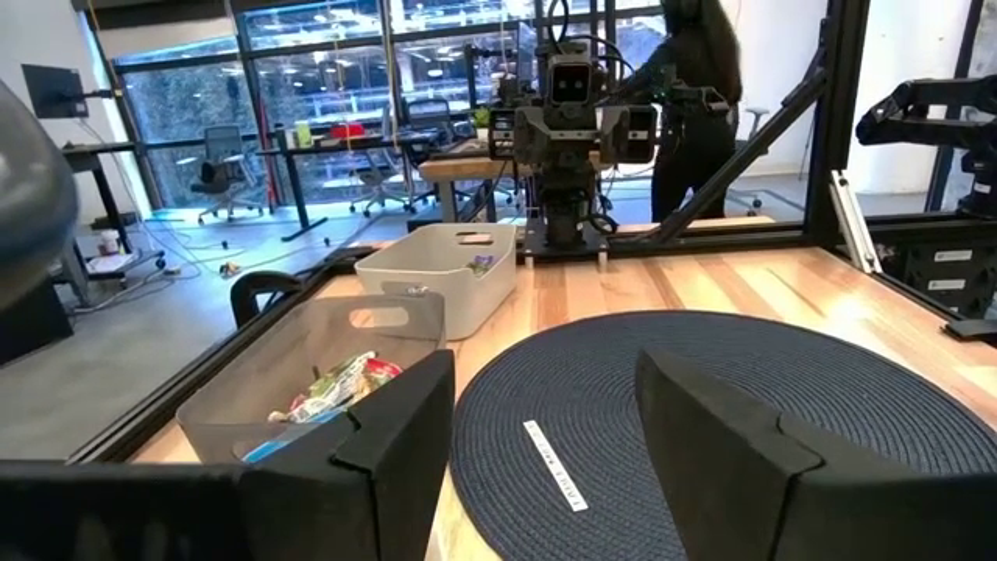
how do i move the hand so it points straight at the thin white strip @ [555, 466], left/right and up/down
Move the gripper 2.6 cm right and 18.3 cm down.
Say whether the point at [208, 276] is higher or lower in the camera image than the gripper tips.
In the camera image, the point at [208, 276] appears higher than the gripper tips.
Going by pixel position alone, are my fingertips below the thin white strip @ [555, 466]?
No.
